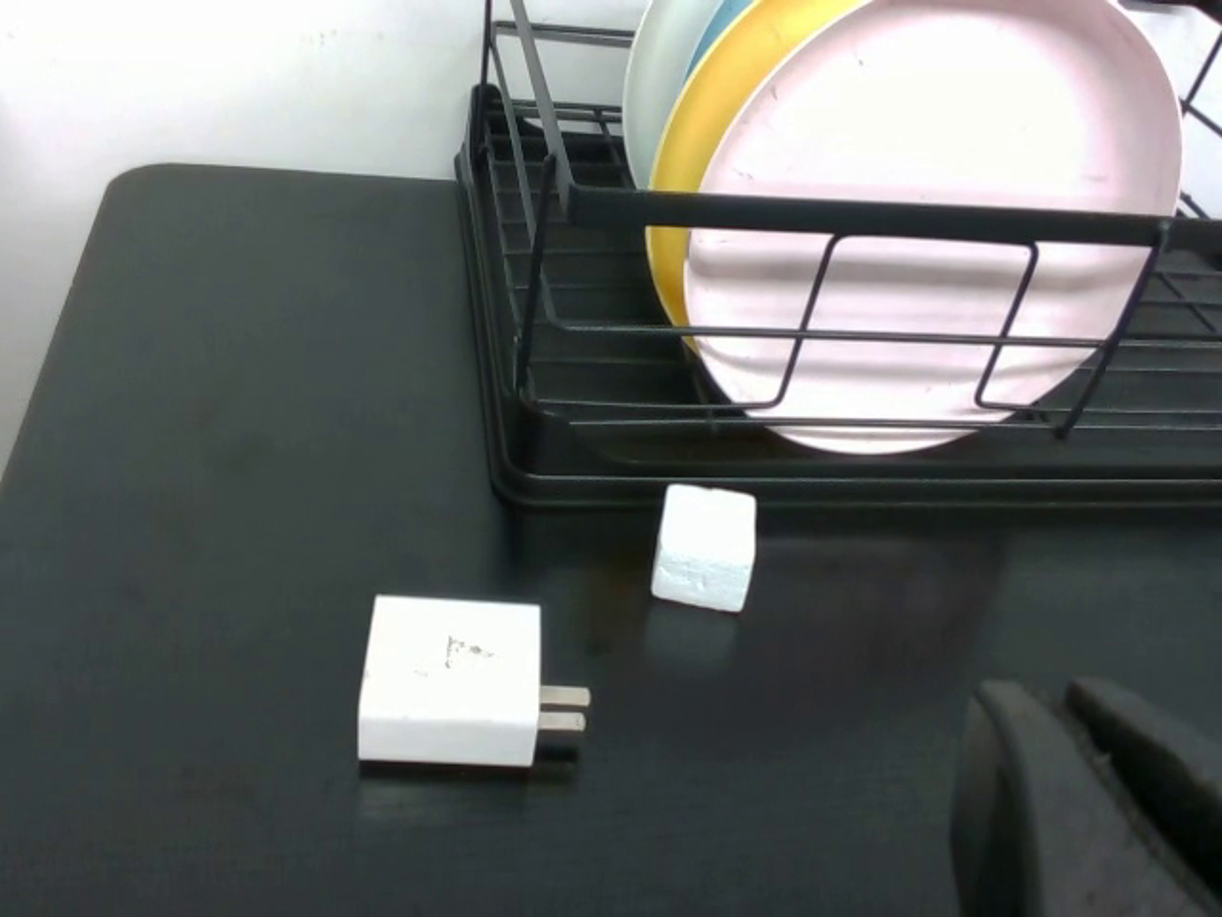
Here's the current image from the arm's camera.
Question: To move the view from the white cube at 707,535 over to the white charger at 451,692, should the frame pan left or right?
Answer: Left.

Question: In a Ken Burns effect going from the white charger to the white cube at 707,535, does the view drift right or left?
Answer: Right.

